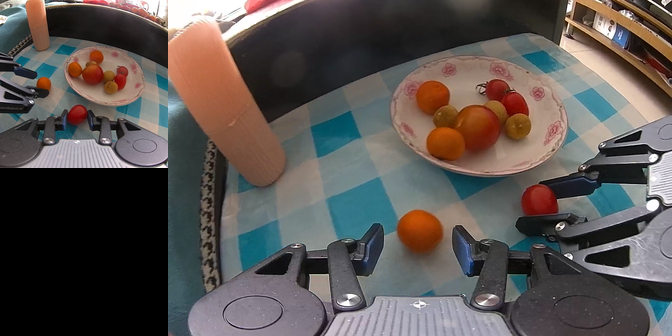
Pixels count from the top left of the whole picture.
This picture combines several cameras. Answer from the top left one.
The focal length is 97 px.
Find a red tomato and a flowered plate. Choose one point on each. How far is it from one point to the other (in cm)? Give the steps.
Red tomato: pixel (77, 114), depth: about 13.5 cm
Flowered plate: pixel (137, 85), depth: about 18.3 cm
Difference in the image plane: about 14.0 cm
Depth difference = 18.3 - 13.5 = 4.8 cm
Straight-line distance = sqrt(difference in the image plane^2 + depth difference^2) = sqrt(14.0^2 + 4.8^2) = 14.8 cm
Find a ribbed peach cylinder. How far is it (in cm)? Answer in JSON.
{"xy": [38, 25], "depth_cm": 22.6}
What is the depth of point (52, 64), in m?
0.260
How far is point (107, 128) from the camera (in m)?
0.074
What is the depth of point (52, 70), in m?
0.248
